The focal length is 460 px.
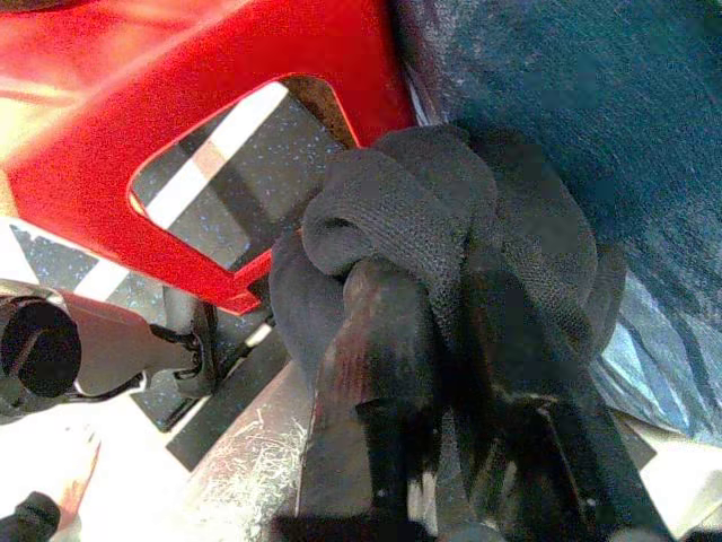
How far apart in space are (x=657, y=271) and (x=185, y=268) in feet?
1.32

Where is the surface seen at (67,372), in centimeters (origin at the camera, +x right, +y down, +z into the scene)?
(-23.1, 8.5, 35.8)

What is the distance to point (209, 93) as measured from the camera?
10.63 inches

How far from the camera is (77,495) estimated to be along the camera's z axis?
27.20 inches

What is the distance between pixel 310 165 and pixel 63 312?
0.41 meters

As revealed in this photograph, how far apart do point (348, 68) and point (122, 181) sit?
165mm

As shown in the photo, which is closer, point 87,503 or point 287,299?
point 287,299

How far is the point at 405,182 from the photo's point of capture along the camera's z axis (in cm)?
8.7

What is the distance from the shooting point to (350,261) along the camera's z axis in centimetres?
9.1

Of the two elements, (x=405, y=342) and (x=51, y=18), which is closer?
(x=405, y=342)

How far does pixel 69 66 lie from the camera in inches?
9.46

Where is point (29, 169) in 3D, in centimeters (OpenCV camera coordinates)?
(-17.8, -5.1, 24.5)

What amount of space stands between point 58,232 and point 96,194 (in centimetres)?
3.9

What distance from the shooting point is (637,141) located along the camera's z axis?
0.16 meters

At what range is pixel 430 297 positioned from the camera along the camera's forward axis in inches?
2.85

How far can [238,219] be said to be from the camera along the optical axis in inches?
27.34

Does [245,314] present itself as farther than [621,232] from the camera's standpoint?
Yes

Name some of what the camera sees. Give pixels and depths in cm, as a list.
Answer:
- bunched black cloth (451,236): 7.8 cm
